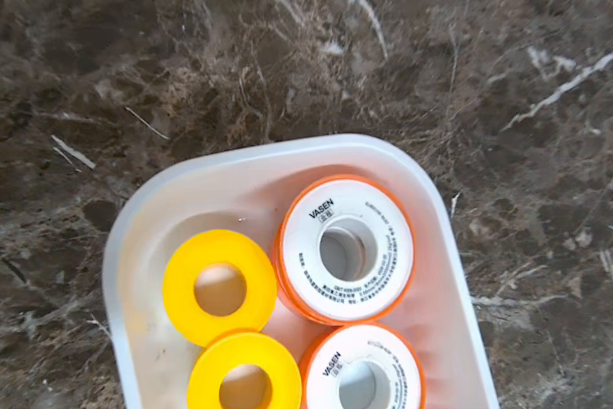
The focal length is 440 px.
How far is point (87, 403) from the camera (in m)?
0.23
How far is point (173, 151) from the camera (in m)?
0.26
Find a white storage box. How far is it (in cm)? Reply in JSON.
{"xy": [234, 190], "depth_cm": 22.5}
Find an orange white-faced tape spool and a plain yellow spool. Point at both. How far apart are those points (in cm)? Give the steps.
Orange white-faced tape spool: pixel (342, 250), depth ≈ 23.5 cm
Plain yellow spool: pixel (217, 247), depth ≈ 22.9 cm
Gap in the image plane ≈ 6.6 cm
Depth gap = 23.5 - 22.9 = 0.6 cm
Distance = sqrt(gap in the image plane^2 + depth gap^2) = sqrt(6.6^2 + 0.6^2) = 6.6 cm
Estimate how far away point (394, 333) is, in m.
0.25
